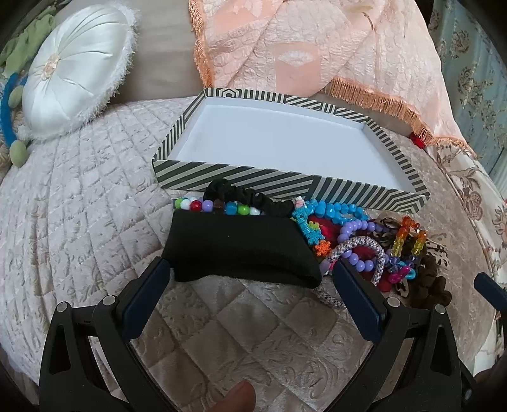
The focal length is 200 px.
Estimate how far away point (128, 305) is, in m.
0.062
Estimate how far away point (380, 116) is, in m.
0.401
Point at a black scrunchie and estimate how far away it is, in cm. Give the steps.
Location: (250, 196)
Edge pixels: (207, 187), (293, 208)
Size in pixels = √((293 − 207)² + (208 − 187)²) = 89 px
Real size ≈ 6.7 cm
Depth = focal length × real size ÷ size in pixels = 200 × 6.7 ÷ 89 = 15.1 cm
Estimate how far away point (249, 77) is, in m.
0.364
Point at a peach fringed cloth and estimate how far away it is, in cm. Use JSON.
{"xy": [317, 54], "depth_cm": 30.2}
